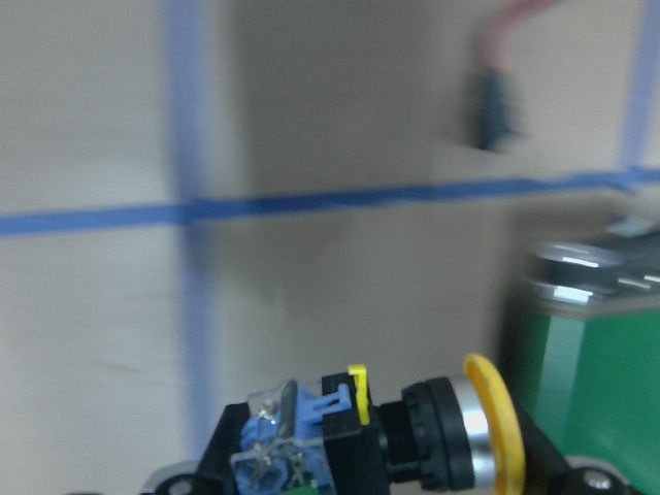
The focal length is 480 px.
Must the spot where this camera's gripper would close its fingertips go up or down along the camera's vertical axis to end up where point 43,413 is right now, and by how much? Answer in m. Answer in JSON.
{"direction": "down", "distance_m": 0.024}

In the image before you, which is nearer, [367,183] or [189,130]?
[189,130]

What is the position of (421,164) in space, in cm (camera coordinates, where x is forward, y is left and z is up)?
(24.4, -4.5, 4.3)

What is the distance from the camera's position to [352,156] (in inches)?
9.26

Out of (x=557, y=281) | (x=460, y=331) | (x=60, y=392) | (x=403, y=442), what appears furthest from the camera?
(x=460, y=331)

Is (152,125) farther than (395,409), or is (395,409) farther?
(152,125)

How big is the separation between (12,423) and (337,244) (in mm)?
183

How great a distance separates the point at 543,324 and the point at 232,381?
0.512ft

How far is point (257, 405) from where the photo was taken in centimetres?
14.1

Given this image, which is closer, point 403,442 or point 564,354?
point 403,442

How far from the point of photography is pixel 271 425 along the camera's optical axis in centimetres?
13.2

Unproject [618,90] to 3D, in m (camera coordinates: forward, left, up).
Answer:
(0.257, -0.154, 0.086)

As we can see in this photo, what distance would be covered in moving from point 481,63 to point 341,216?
10.2 cm

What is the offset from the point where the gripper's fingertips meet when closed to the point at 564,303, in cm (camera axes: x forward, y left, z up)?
(4.0, -8.5, 3.5)

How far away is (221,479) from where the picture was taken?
0.115 meters

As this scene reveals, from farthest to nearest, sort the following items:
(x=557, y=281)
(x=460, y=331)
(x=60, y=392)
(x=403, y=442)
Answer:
(x=460, y=331) > (x=60, y=392) > (x=557, y=281) > (x=403, y=442)

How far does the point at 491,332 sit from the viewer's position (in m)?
0.279

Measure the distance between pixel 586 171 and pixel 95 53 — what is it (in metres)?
0.253

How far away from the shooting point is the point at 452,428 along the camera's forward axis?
125mm

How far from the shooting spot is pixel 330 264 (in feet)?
0.814

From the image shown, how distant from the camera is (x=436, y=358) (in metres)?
0.277

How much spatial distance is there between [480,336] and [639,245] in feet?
0.316

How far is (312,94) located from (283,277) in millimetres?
91

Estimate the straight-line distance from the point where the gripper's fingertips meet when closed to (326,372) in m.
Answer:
0.107

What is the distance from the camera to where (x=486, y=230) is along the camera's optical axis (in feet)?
0.859

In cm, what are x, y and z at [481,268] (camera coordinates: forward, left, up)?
(26.7, -8.3, -1.1)

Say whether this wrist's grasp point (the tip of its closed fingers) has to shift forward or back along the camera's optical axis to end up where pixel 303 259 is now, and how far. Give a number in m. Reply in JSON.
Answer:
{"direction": "forward", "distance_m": 0.084}
